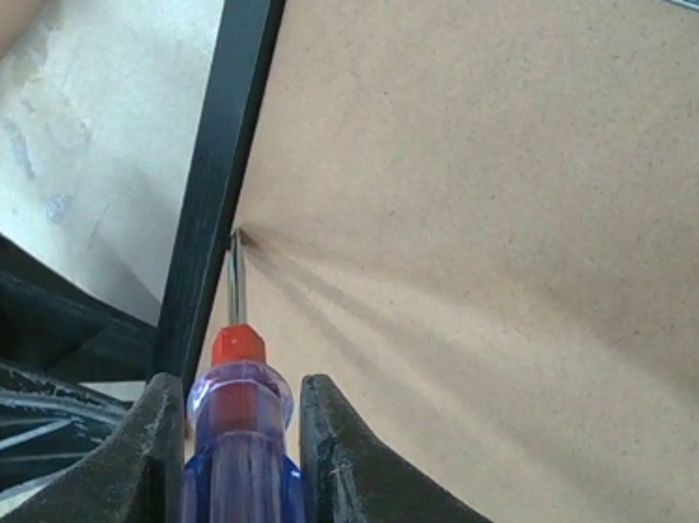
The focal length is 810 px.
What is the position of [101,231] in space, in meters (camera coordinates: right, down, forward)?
(-0.102, -0.012, 0.324)

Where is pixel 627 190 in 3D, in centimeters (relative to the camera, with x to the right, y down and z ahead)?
(5.2, -1.3, 16.3)

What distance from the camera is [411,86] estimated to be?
0.630ft

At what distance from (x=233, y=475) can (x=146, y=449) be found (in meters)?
0.02

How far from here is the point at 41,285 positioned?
26.2 centimetres

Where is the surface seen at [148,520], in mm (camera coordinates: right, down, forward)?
(-22, 28, 84)

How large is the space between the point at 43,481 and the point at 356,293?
14.2cm

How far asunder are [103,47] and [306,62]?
0.13 meters

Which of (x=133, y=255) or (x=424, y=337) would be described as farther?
(x=133, y=255)

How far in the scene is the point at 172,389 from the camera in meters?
0.13

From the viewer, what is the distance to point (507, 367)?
0.18 metres

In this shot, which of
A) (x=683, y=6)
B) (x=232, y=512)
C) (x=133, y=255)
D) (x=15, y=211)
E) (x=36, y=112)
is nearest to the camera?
(x=232, y=512)

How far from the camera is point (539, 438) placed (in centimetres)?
18.2

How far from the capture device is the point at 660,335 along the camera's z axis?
0.534 feet

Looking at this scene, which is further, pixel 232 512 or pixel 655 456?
pixel 655 456

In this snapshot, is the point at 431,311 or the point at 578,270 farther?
the point at 431,311

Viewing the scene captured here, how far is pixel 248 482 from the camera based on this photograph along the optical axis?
113 millimetres

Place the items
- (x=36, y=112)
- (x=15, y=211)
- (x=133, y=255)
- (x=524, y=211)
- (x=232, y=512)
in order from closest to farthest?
(x=232, y=512), (x=524, y=211), (x=133, y=255), (x=36, y=112), (x=15, y=211)

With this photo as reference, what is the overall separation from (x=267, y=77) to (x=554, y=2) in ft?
0.27

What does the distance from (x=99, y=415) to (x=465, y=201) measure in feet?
0.44

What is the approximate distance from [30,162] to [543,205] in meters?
0.26

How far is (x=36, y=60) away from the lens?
1.113 feet

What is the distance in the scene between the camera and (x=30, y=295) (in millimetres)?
259
